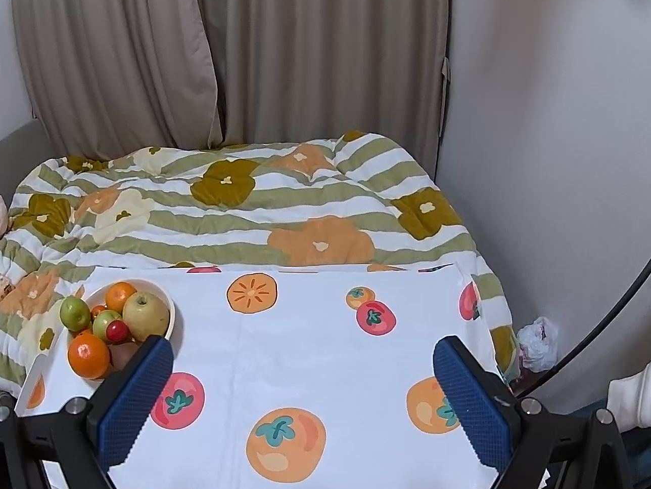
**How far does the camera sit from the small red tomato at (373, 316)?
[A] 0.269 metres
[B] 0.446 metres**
B

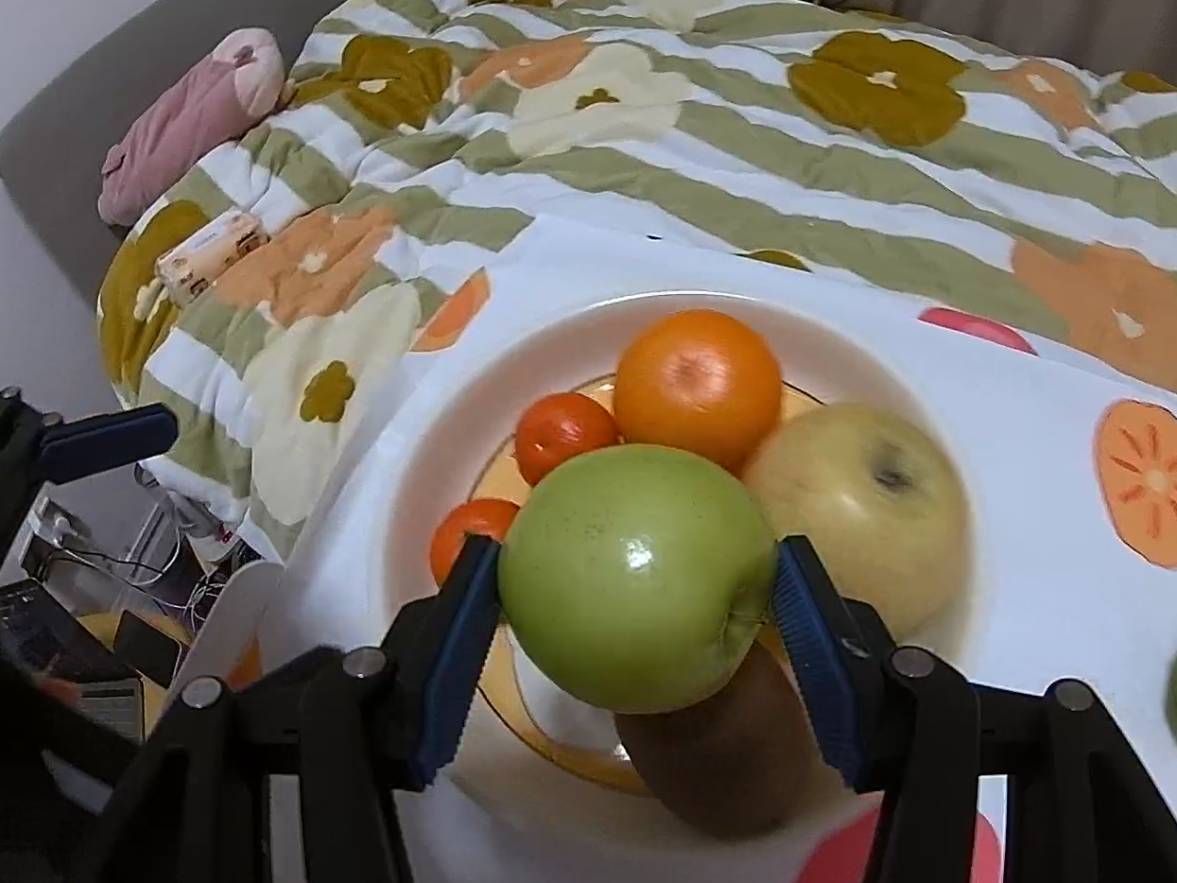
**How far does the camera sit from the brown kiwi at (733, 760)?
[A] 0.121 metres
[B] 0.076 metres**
A

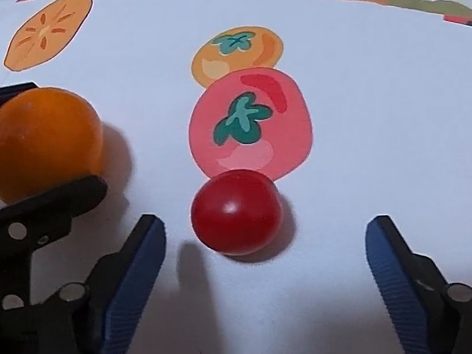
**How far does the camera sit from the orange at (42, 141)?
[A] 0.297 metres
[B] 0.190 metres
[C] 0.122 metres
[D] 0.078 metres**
C

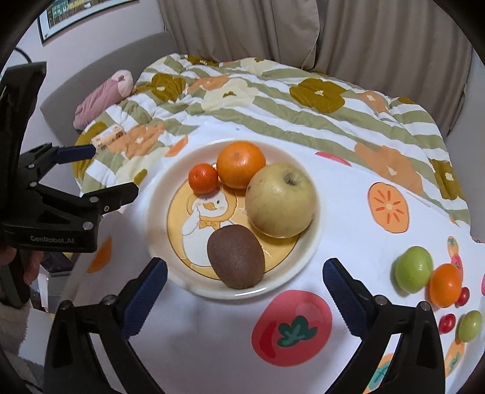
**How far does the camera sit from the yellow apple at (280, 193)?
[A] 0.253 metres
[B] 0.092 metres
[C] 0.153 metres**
C

